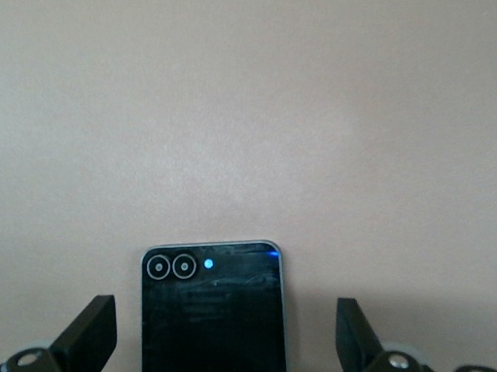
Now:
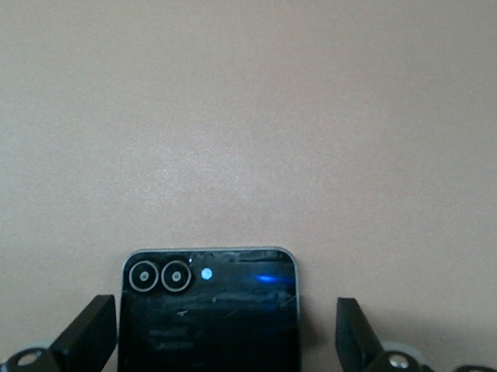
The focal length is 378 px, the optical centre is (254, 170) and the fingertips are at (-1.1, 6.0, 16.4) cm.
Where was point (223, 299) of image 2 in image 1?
[222, 283]
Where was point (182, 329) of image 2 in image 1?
[191, 308]
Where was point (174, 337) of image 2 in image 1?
[185, 315]
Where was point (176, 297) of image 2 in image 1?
[185, 283]
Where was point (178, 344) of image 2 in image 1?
[188, 320]
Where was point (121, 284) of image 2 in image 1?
[140, 273]
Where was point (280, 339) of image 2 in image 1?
[269, 314]
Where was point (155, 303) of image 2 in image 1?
[168, 288]
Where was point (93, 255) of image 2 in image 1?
[116, 251]
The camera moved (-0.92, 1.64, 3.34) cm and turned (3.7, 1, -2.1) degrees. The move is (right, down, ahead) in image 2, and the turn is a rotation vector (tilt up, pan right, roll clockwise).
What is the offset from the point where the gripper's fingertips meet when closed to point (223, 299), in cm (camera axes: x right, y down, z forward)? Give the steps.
Match in image 1: (222, 283)
Lens distortion: small
Corrected for the turn = (222, 283) rotated by (-3.7, -1, 2.1) degrees = (210, 309)
Shift in x = 210 − 223 = -13 px
Pixels from centre = 210 − 254 = -44 px
Depth = (focal length × move right − pixels from centre × move ahead) / shift = (378 × (-0.92) − (-44) × 3.34) / (-13) = (-347.76 − (-146.96)) / (-13) = -200.8 / (-13) = 15.4 cm
Right of the camera = (x − centre x) × depth / focal length = (223 − 254) × 15.4 / 378 = -1.3 cm
Down from the camera = (y − centre y) × depth / focal length = (299 − 170) × 15.4 / 378 = 5.3 cm
Offset = (right, down, depth) − fingertips = (-1.3, 5.3, 15.4) − (-1.1, 6.0, 16.4) = (-0.2, -0.7, -1.0) cm
Would the fingertips close on that exact spot? yes
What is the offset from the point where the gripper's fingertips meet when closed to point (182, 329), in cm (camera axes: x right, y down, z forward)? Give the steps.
Match in image 1: (191, 308)
Lens distortion: small
Corrected for the turn = (191, 308) rotated by (-3.7, -1, 2.1) degrees = (177, 334)
Shift in x = 177 − 182 = -5 px, too small to triangulate
Depth by eye ≈ 15.0 cm
Right of the camera = (x − centre x) × depth / focal length = (182 − 254) × 15.0 / 378 = -2.9 cm
Down from the camera = (y − centre y) × depth / focal length = (329 − 170) × 15.0 / 378 = 6.3 cm
Offset = (right, down, depth) − fingertips = (-2.9, 6.3, 15.0) − (-1.1, 6.0, 16.4) = (-1.8, 0.3, -1.4) cm
Would the fingertips close on that exact spot? yes
